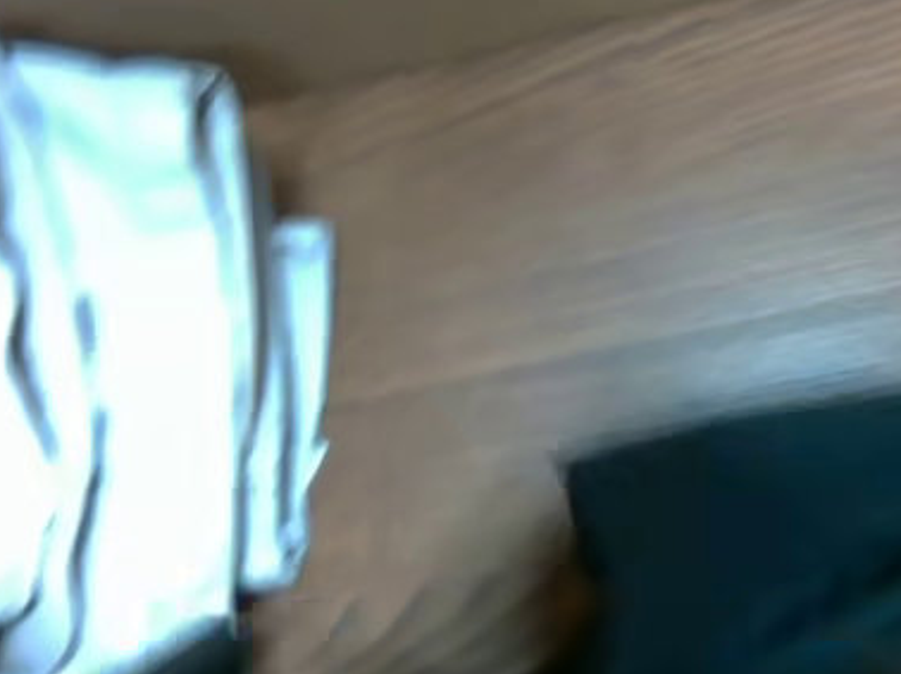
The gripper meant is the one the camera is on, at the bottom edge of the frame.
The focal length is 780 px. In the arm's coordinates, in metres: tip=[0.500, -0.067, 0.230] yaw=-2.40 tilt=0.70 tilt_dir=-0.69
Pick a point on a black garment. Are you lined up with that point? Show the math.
Black garment: at (878, 563)
Where the gripper would land if lowered vertically: (621, 600)
Error right in the picture ≈ 0.099 m
Error up in the picture ≈ 0.015 m
Picture right, in the arm's axes = (cos(yaw), sin(yaw)) = (cos(-2.40), sin(-2.40)) = (-0.737, -0.675)
Picture up, in the arm's axes = (-sin(yaw), cos(yaw)) = (0.675, -0.737)
Move = error right × picture right + error up × picture up = 0.099 × (-0.737, -0.675) + 0.015 × (0.675, -0.737) = (-0.063, -0.078) m
Goal = tip + move = (0.500, -0.067) + (-0.063, -0.078) = (0.437, -0.145) m
Length of the move = √((-0.063)² + (-0.078)²) = 0.100 m
Lined up (within 0.02 m)? 0.100 ≥ 0.02, so no
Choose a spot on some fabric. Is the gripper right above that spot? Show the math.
Fabric: at (63, 391)
Where the gripper would land if lowered vertically: (621, 600)
Error right in the picture ≈ -0.202 m
Error up in the picture ≈ 0.074 m
Picture right, in the arm's axes = (cos(yaw), sin(yaw)) = (cos(-2.40), sin(-2.40)) = (-0.737, -0.675)
Picture up, in the arm's axes = (-sin(yaw), cos(yaw)) = (0.675, -0.737)
Move = error right × picture right + error up × picture up = -0.202 × (-0.737, -0.675) + 0.074 × (0.675, -0.737) = (0.199, 0.082) m
Goal = tip + move = (0.500, -0.067) + (0.199, 0.082) = (0.699, 0.015) m
Length of the move = √(0.199² + 0.082²) = 0.215 m
Lined up (within 0.02 m)? 0.215 ≥ 0.02, so no
